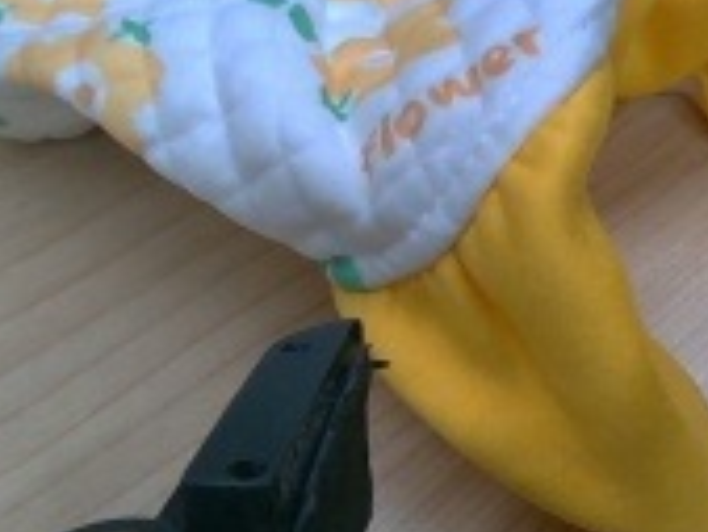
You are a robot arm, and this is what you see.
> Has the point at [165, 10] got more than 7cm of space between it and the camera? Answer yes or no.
Yes
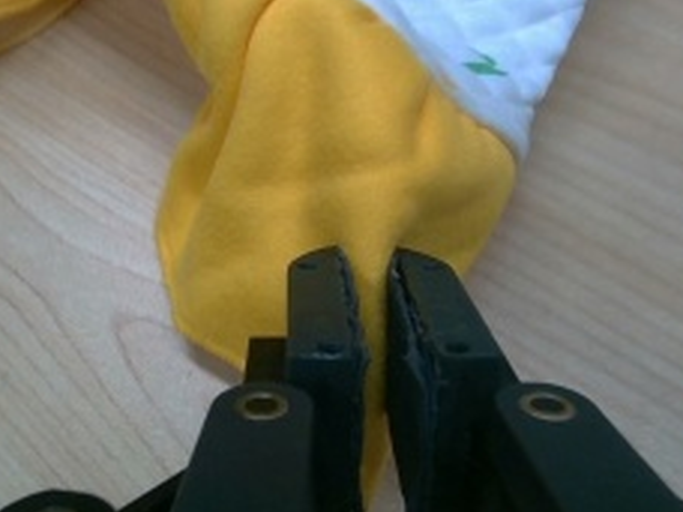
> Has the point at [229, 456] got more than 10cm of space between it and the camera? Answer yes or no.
No
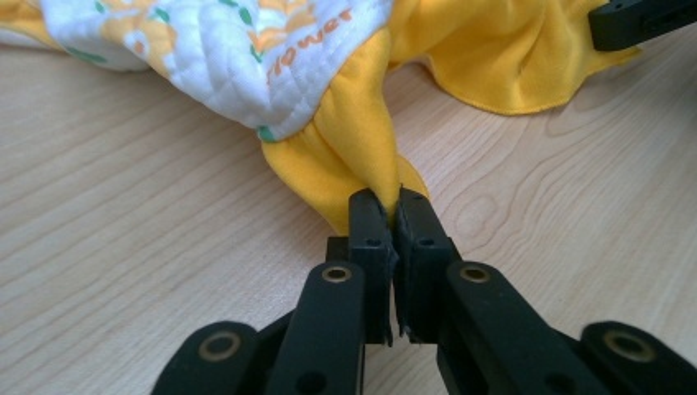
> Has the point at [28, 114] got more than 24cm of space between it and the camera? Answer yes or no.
No
